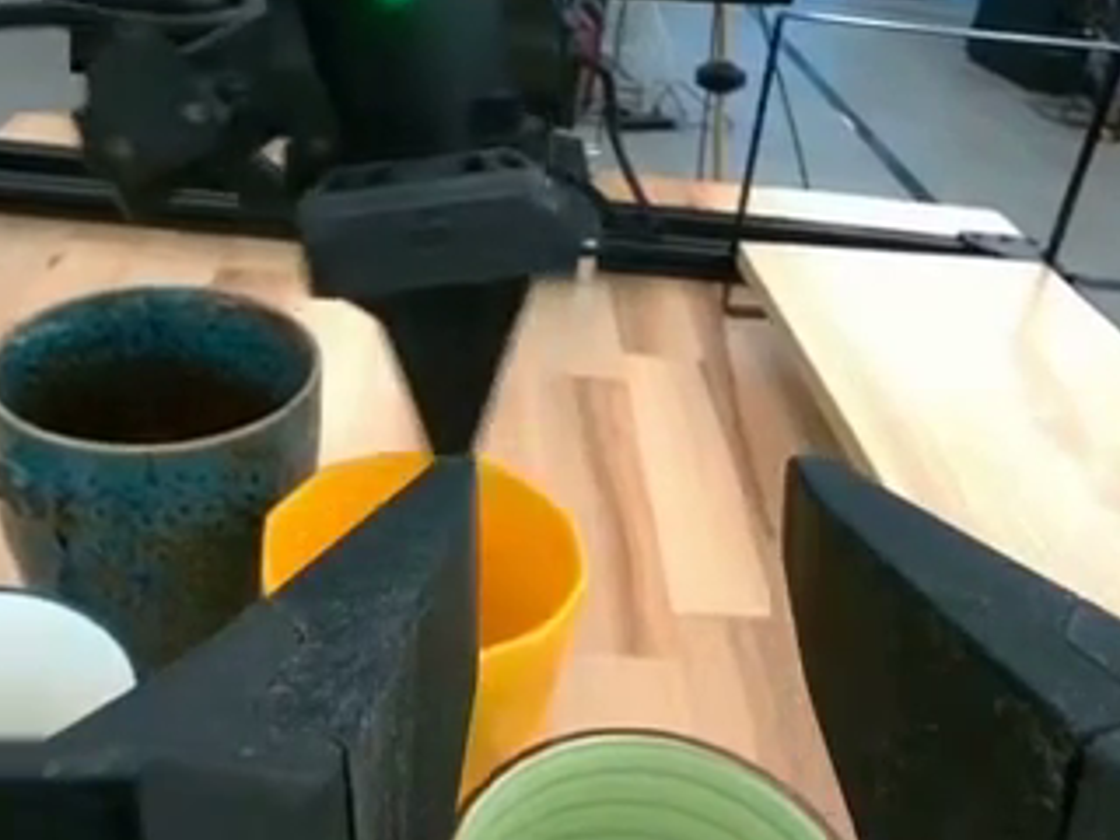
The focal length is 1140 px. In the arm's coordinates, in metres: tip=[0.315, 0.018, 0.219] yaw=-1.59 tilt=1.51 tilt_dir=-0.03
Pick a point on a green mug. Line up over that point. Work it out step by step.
Green mug: at (628, 827)
Where the gripper would land: below the picture
Gap right in the picture ≈ 0.029 m
Gap up in the picture ≈ 0.092 m
Picture right, in the arm's axes = (cos(yaw), sin(yaw)) = (cos(-1.59), sin(-1.59)) = (-0.019, -1.000)
Picture up, in the arm's axes = (-sin(yaw), cos(yaw)) = (1.000, -0.019)
Move = gap right × picture right + gap up × picture up = 0.029 × (-0.019, -1.000) + 0.092 × (1.000, -0.019) = (0.091, -0.031) m
Target = tip + move = (0.315, 0.018) + (0.091, -0.031) = (0.406, -0.013) m
Distance to move = √(0.091² + (-0.031)²) = 0.096 m
Lined up already (within 0.02 m)? 0.096 ≥ 0.02, so no
